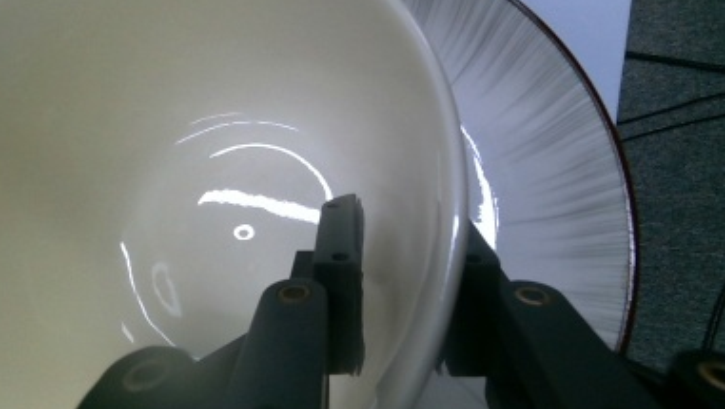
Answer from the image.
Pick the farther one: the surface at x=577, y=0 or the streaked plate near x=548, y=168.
the surface at x=577, y=0
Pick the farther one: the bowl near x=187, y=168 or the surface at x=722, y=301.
the surface at x=722, y=301
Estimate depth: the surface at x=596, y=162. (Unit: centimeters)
10.5 centimeters
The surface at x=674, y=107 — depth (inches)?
34.0 inches
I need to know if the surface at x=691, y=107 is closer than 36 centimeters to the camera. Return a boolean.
false
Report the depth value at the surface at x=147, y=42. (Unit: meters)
0.126 meters
